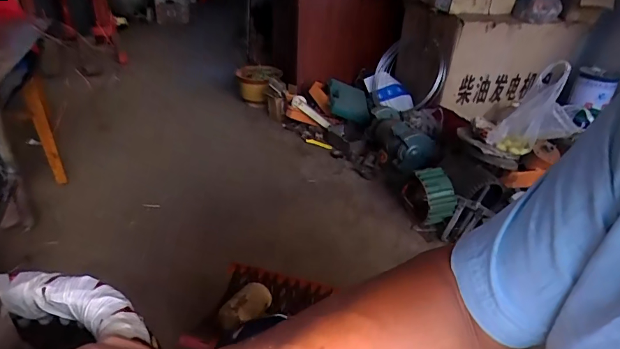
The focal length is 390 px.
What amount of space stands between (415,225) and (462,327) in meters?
0.99

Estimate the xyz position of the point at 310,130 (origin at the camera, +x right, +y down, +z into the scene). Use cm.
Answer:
(0.2, -20.8, 183.9)

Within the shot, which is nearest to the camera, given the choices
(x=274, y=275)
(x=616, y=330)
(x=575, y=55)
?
(x=616, y=330)

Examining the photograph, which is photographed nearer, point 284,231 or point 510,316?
point 510,316

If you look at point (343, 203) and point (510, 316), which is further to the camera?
point (343, 203)

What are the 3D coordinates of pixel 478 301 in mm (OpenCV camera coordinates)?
(130, 98, 301)

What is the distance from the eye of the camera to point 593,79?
1463 millimetres

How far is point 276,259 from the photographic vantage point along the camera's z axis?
151.2 centimetres

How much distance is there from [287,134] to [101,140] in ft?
2.64

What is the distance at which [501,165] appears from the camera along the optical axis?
126.0 cm

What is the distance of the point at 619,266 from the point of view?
0.707 feet

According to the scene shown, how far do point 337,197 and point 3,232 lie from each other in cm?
117.1

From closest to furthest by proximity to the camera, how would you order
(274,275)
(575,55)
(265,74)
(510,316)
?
1. (510,316)
2. (274,275)
3. (575,55)
4. (265,74)

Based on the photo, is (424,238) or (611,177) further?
(424,238)

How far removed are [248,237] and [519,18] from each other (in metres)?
1.30

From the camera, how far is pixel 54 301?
299mm

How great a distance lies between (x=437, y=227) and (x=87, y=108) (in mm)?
1353

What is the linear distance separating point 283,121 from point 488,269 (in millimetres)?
1744

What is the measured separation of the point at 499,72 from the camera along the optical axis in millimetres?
1527

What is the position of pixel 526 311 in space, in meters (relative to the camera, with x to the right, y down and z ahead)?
(0.150, 0.095, 0.273)

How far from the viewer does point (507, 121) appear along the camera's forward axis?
3.888 ft

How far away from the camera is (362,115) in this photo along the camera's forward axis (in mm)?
1774

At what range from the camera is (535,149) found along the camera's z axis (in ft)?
4.10
